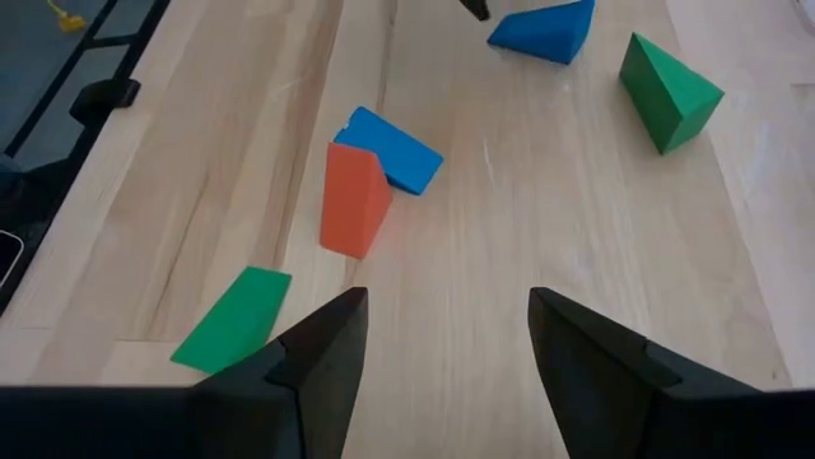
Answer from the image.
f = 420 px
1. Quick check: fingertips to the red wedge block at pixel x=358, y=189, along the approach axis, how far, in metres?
0.112 metres
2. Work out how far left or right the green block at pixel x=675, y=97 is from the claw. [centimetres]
right 11.9 centimetres
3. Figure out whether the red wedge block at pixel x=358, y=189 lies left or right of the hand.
left
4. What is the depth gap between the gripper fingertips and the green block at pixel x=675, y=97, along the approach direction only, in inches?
4.6 inches
